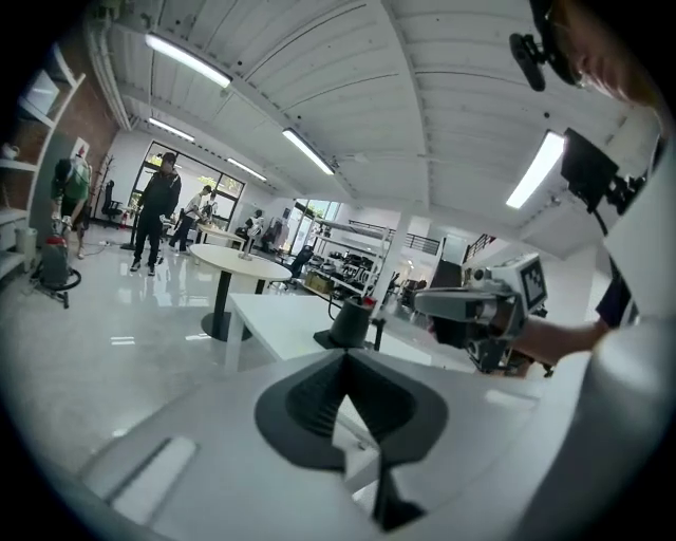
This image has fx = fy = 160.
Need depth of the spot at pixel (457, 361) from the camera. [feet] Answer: 7.7 feet.
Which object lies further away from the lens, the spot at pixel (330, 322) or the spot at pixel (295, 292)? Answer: The spot at pixel (295, 292).
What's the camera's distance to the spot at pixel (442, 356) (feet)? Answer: 8.0 feet.
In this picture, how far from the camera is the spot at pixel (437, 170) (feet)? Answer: 6.6 feet.
